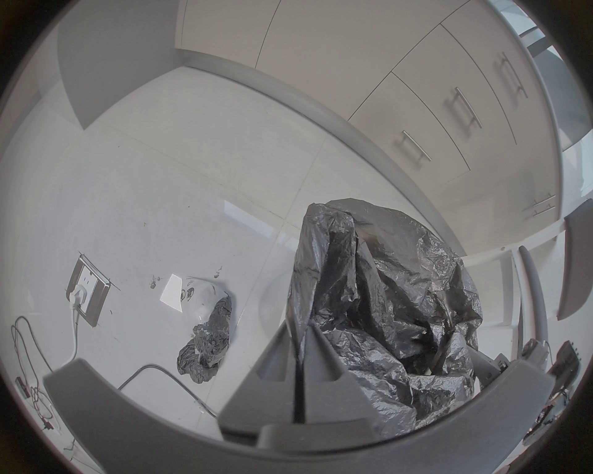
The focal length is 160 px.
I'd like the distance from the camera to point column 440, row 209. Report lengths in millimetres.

Approximately 593 millimetres.

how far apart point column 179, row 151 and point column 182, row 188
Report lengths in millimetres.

About 116 millimetres, straight-line.

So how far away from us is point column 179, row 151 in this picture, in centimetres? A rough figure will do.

That's 32 centimetres.

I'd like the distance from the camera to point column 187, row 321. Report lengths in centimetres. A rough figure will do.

Estimated at 25 centimetres.

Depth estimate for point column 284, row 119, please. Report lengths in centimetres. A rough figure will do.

Somewhere near 50 centimetres.

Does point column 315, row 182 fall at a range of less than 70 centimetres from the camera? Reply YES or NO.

YES

